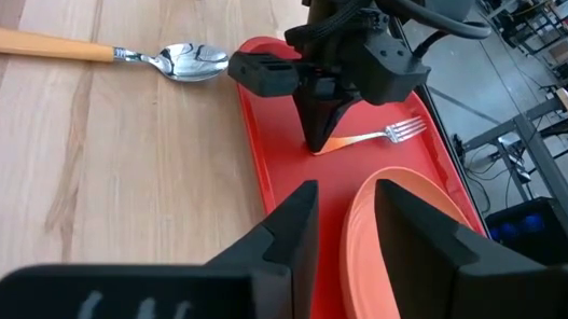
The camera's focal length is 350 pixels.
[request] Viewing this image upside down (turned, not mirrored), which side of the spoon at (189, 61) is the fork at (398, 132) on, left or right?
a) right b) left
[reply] b
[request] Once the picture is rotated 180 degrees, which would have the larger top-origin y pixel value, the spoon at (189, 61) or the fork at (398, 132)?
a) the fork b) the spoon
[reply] b
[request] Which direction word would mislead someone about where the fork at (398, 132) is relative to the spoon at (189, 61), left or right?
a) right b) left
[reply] b
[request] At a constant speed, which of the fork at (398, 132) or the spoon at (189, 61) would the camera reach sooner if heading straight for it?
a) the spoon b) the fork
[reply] a
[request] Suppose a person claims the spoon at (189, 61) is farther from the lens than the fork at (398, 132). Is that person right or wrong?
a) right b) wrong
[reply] b
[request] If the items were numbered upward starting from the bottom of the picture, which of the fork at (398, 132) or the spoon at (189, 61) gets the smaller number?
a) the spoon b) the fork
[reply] b
